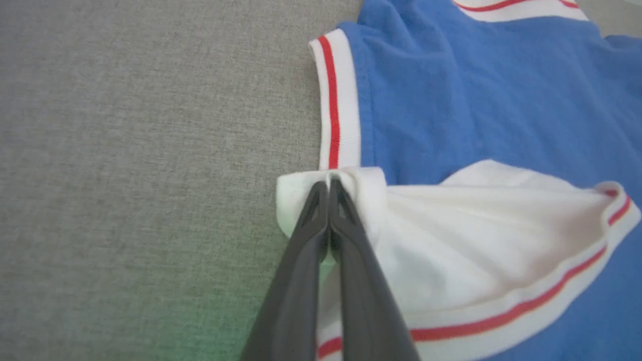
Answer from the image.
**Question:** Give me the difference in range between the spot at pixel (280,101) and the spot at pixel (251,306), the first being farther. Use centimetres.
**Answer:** roughly 2.9 cm

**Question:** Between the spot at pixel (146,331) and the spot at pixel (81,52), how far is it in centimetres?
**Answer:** roughly 14.0 cm

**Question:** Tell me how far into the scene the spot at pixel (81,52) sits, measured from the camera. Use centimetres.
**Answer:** roughly 12.1 cm

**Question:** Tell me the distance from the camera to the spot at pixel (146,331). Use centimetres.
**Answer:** roughly 8.5 cm

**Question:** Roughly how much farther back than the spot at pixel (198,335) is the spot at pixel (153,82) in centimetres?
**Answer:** roughly 3.2 cm

